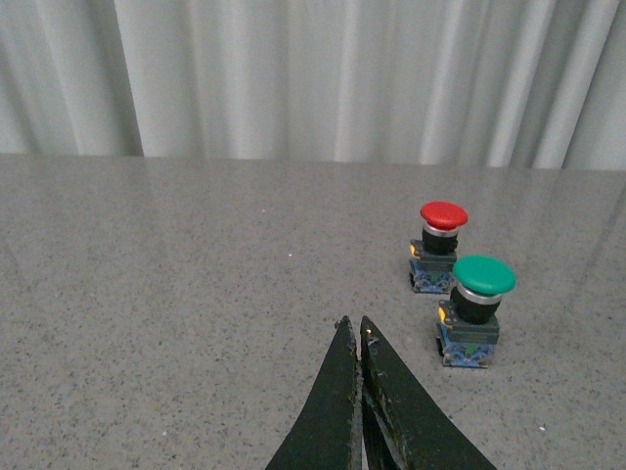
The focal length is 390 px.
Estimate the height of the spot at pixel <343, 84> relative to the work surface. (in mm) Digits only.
117
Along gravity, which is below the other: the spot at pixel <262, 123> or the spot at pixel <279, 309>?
spot at pixel <279, 309>
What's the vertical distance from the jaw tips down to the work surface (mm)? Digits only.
140
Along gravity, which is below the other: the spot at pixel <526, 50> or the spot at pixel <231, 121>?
spot at pixel <231, 121>
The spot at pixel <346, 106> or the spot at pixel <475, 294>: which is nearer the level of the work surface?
spot at pixel <475, 294>
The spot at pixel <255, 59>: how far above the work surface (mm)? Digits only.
148
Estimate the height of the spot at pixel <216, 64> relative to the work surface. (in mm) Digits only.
139
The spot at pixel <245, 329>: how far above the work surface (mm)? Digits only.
0
